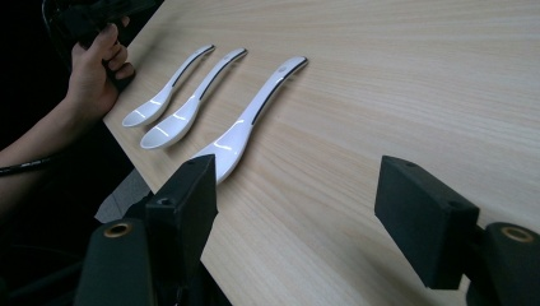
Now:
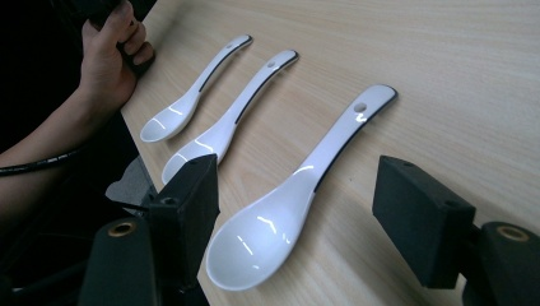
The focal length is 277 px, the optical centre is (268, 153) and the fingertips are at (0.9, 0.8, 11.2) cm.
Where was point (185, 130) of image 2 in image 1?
[161, 117]
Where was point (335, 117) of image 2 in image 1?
[266, 80]
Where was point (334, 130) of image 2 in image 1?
[263, 88]
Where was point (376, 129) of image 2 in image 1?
[294, 83]
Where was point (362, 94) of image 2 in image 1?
[284, 63]
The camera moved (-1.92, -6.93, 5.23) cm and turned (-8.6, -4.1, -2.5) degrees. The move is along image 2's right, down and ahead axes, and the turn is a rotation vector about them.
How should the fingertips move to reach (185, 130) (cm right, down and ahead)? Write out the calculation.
Same point in image 1: (161, 117)
Lens distortion: small
Corrected for the turn = (161, 117) rotated by (8.6, 4.1, 2.5) degrees = (183, 71)
Disparity in y = 71 - 130 = -59 px
Pixels from centre = 71 - 153 = -82 px
Depth = (focal length * move down - pixels from centre * move ahead) / disparity = (277 * (-6.93) - (-82) * 5.23) / (-59) = (-1919.61 - (-428.86)) / (-59) = -1490.75 / (-59) = 25.3 cm
Right of the camera = (x - centre x) * depth / focal length = (185 - 268) * 25.3 / 277 = -7.6 cm
Down from the camera = (y - centre y) * depth / focal length = (130 - 153) * 25.3 / 277 = -2.1 cm
From the fingertips = (right, down, depth) - fingertips = (-7.6, -2.1, 25.3) - (0.9, 0.8, 11.2) = (-8.5, -2.9, 14.1) cm
Between the fingers? no
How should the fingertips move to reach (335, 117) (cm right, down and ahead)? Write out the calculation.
Same point in image 1: (266, 80)
Lens distortion: small
Corrected for the turn = (266, 80) rotated by (8.6, 4.1, 2.5) degrees = (291, 34)
Disparity in y = 34 - 117 = -83 px
Pixels from centre = 34 - 153 = -119 px
Depth = (focal length * move down - pixels from centre * move ahead) / disparity = (277 * (-6.93) - (-119) * 5.23) / (-83) = (-1919.61 - (-622.37)) / (-83) = -1297.24 / (-83) = 15.6 cm
Right of the camera = (x - centre x) * depth / focal length = (335 - 268) * 15.6 / 277 = 3.8 cm
Down from the camera = (y - centre y) * depth / focal length = (117 - 153) * 15.6 / 277 = -2.0 cm
From the fingertips = (right, down, depth) - fingertips = (3.8, -2.0, 15.6) - (0.9, 0.8, 11.2) = (2.9, -2.8, 4.4) cm
Between the fingers? no
